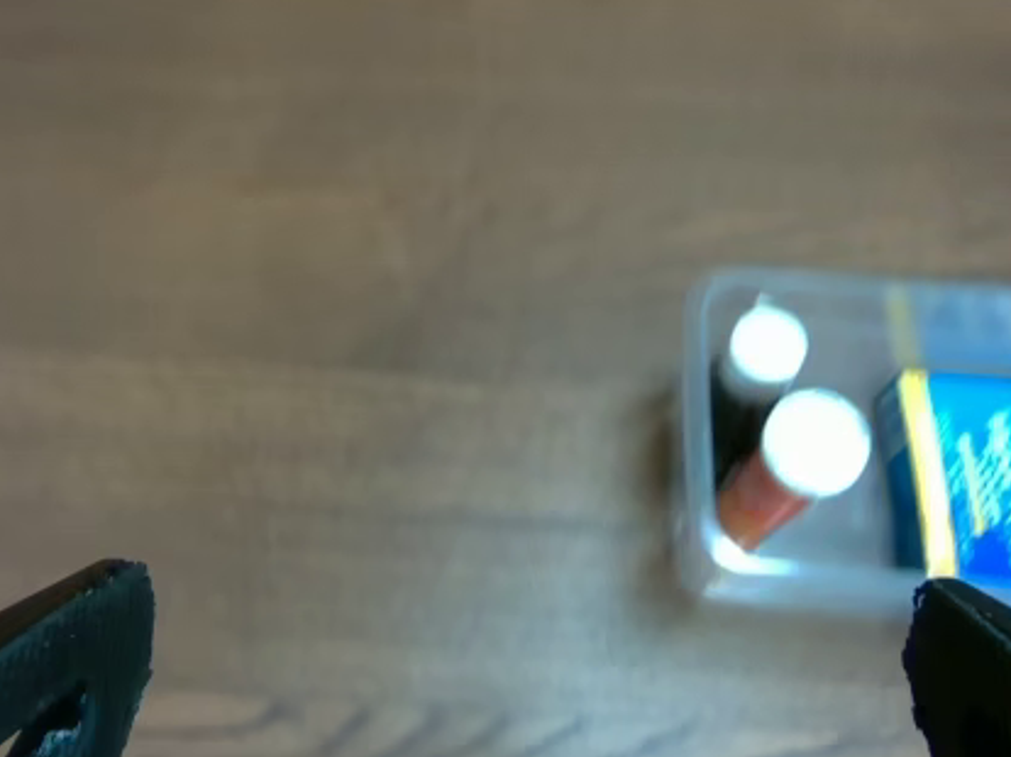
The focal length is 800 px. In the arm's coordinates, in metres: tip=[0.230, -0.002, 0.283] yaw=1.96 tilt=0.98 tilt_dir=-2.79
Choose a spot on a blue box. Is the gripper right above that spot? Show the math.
Blue box: pixel (990, 492)
Where the gripper would land: (492, 736)
Error right in the image: about 0.229 m
Error up in the image: about 0.100 m
Image right, in the arm's axes = (cos(yaw), sin(yaw)) = (cos(1.96), sin(1.96)) = (-0.379, 0.925)
Image up, in the arm's axes = (-sin(yaw), cos(yaw)) = (-0.925, -0.379)
Move = error right * image right + error up * image up = 0.229 * (-0.379, 0.925) + 0.100 * (-0.925, -0.379) = (-0.179, 0.174) m
New position = tip + move = (0.230, -0.002) + (-0.179, 0.174) = (0.051, 0.172) m
Length of the move = sqrt((-0.179)^2 + 0.174^2) = 0.250 m
Lined up (within 0.02 m)? 0.250 >= 0.02, so no
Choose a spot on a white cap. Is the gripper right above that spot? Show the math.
White cap: pixel (814, 445)
Where the gripper would land: (492, 736)
Error right in the image: about 0.104 m
Error up in the image: about 0.080 m
Image right, in the arm's axes = (cos(yaw), sin(yaw)) = (cos(1.96), sin(1.96)) = (-0.379, 0.925)
Image up, in the arm's axes = (-sin(yaw), cos(yaw)) = (-0.925, -0.379)
Move = error right * image right + error up * image up = 0.104 * (-0.379, 0.925) + 0.080 * (-0.925, -0.379) = (-0.113, 0.066) m
New position = tip + move = (0.230, -0.002) + (-0.113, 0.066) = (0.117, 0.064) m
Length of the move = sqrt((-0.113)^2 + 0.066^2) = 0.131 m
Lined up (within 0.02 m)? 0.131 >= 0.02, so no
